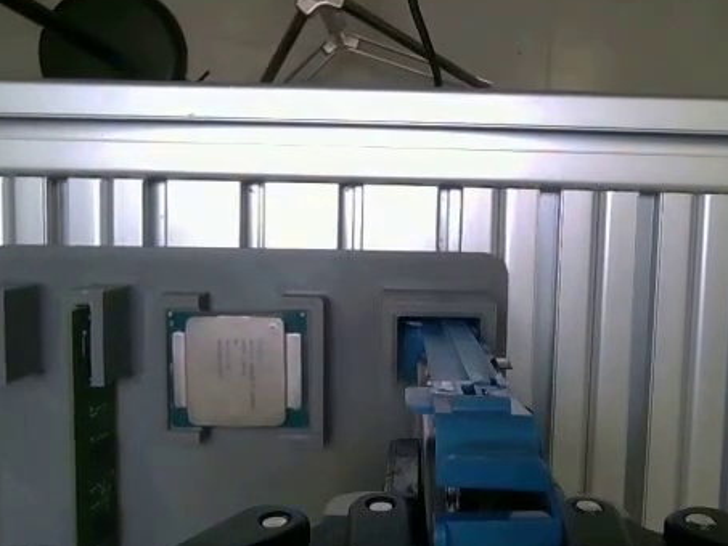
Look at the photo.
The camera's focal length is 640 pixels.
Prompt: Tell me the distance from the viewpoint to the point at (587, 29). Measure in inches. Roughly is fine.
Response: about 40 in

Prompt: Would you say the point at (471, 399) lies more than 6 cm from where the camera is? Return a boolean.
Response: true

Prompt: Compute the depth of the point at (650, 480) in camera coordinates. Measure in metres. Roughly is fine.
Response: about 0.25 m

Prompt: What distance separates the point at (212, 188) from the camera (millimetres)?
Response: about 257 mm

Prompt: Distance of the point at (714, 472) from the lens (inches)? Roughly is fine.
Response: about 10 in

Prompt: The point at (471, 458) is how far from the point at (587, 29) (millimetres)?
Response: about 1062 mm

